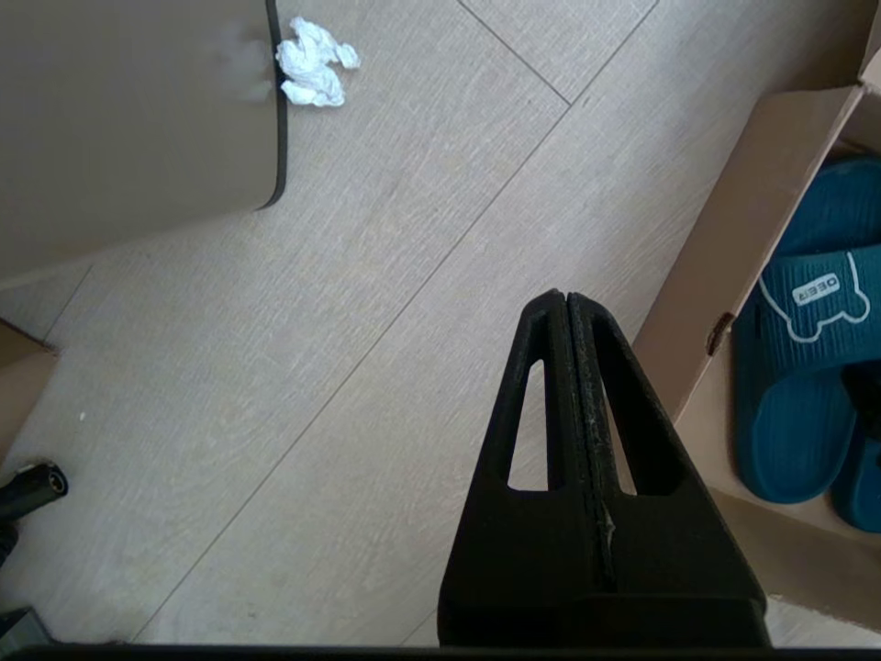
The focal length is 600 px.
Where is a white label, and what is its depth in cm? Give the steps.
Pixel: (820, 287)
Edges: (793, 299), (838, 280)
Apparent span = sqrt((838 - 793)**2 + (299 - 280)**2) = 49 px
Physical span ~ 3.3 cm
Depth = focal length * physical span / apparent span = 600 * 3.3 / 49 = 40.4 cm
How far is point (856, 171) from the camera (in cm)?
42.7
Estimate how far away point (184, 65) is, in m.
0.30
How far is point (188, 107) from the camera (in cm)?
31.2
